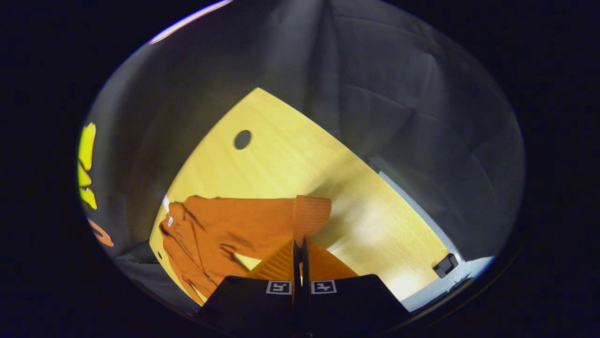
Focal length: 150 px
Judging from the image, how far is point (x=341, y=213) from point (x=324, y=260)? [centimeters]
14.9

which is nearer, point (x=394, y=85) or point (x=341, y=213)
point (x=341, y=213)

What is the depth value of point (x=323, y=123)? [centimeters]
76.7

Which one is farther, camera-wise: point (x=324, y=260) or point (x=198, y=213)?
point (x=198, y=213)

